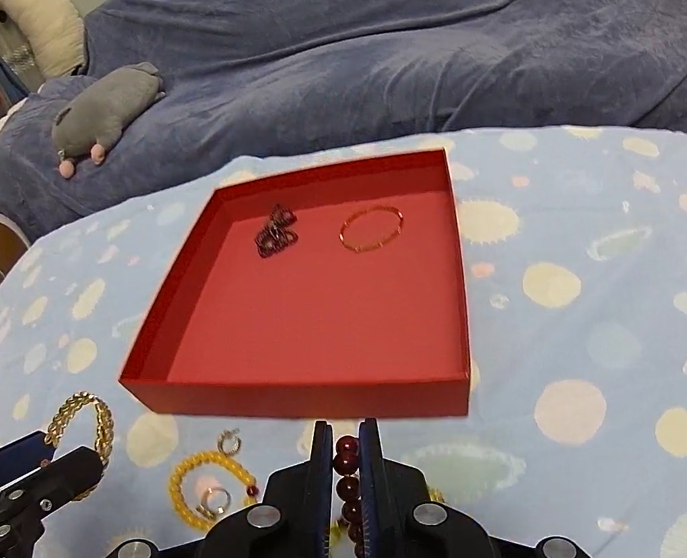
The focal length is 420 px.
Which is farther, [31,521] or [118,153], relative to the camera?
[118,153]

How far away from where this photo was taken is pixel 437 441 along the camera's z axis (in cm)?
23.3

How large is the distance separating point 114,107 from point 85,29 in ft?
2.594

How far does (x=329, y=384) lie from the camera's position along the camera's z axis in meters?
0.224

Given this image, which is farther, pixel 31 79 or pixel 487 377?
pixel 31 79

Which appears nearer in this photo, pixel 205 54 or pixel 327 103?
pixel 327 103

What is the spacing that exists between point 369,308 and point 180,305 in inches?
6.66

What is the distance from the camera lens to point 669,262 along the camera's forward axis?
27.5 cm

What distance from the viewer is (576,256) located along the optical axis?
0.305 m

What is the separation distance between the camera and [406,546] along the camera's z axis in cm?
6.9

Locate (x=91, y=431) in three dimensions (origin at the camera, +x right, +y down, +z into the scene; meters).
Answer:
(-0.226, 0.128, 0.304)

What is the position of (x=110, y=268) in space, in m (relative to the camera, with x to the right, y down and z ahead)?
(-0.299, -0.021, 0.479)

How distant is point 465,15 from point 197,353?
1.168 meters

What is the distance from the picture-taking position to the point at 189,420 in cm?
28.9

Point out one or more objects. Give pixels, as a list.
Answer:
- dark red bead bracelet (348,489)

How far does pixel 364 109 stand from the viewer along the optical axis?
2.841ft

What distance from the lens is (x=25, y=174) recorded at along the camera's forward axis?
101.6 cm

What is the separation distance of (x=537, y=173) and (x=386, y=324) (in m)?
0.242
